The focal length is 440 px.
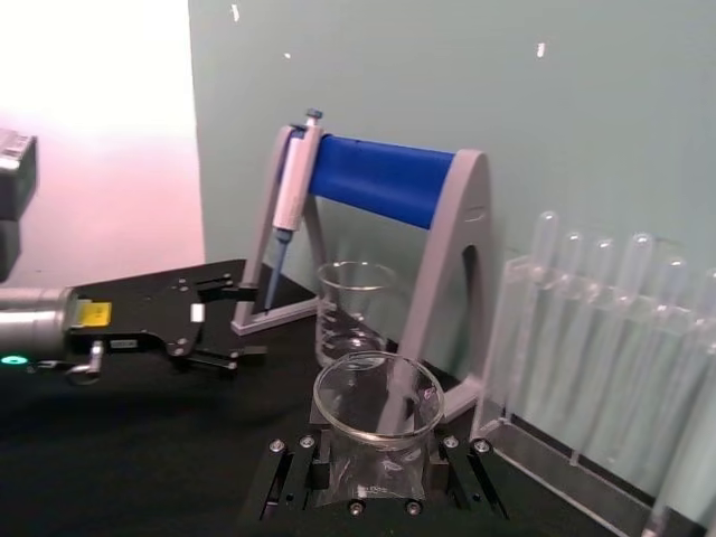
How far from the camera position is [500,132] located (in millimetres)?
431

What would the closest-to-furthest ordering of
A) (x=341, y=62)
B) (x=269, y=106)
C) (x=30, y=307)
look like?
(x=30, y=307) → (x=341, y=62) → (x=269, y=106)

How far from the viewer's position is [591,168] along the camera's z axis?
1.218ft

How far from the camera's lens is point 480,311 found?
1.448ft

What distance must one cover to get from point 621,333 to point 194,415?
402mm

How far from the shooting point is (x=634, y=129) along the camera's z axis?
13.41 inches

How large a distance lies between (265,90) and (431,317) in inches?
22.07

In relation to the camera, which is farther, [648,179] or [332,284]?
[332,284]

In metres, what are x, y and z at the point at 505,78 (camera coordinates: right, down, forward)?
(0.142, -0.181, 0.416)

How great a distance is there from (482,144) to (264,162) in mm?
468

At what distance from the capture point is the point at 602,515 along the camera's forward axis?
35.4cm

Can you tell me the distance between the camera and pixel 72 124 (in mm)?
882

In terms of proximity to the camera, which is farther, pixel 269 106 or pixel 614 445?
pixel 269 106

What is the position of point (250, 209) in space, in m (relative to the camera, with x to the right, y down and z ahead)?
(-0.212, -0.120, 0.891)

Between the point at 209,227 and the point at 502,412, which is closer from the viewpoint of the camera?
the point at 502,412

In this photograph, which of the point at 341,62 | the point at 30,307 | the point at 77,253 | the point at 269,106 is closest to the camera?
the point at 30,307

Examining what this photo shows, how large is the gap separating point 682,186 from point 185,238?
1.024m

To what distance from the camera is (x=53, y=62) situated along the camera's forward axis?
831 mm

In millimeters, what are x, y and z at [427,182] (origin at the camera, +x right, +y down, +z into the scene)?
(64, -76, 389)

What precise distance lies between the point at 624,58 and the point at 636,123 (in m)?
0.051

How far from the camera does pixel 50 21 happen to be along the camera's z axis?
31.89 inches

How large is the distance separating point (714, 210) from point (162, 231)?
104.2 cm

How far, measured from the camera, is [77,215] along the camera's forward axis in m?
0.946
